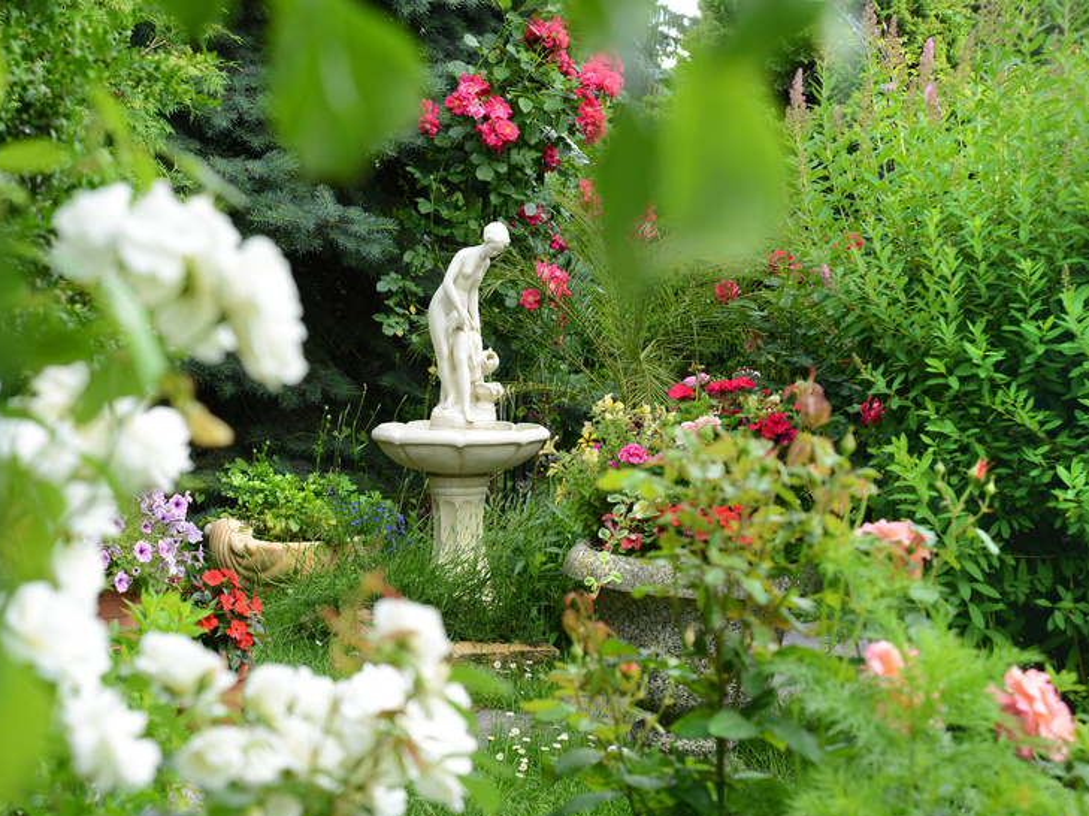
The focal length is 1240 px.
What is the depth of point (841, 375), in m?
3.21
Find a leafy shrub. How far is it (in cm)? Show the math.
Pixel: (306, 504)
Edge pixels: (221, 486), (404, 526)
Size in the image = sqrt((404 - 221)^2 + (526 - 486)^2) = 187 px
Real size ≈ 64.9 cm
Depth = focal length * real size / size in the image = 1240 * 64.9 / 187 = 430.4 cm
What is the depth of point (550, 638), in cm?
374.4
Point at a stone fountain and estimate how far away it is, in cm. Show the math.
Pixel: (462, 413)
Edge pixels: (456, 559), (489, 224)
Size in the image = sqrt((489 - 456)^2 + (559 - 224)^2) = 337 px
Real size ≈ 112.0 cm
Depth = focal length * real size / size in the image = 1240 * 112.0 / 337 = 412.1 cm
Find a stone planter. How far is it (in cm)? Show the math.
Pixel: (646, 617)
Edge pixels: (590, 541), (699, 706)
Size in the image = sqrt((699 - 590)^2 + (706 - 541)^2) = 198 px
Real size ≈ 49.0 cm
Depth = focal length * real size / size in the image = 1240 * 49.0 / 198 = 306.9 cm
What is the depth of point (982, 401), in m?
2.79
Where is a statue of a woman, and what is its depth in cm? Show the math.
Pixel: (465, 335)
Edge pixels: (459, 425), (489, 224)
Size in the image = sqrt((489 - 459)^2 + (425 - 224)^2) = 203 px
Real size ≈ 67.8 cm
Depth = focal length * real size / size in the image = 1240 * 67.8 / 203 = 414.1 cm
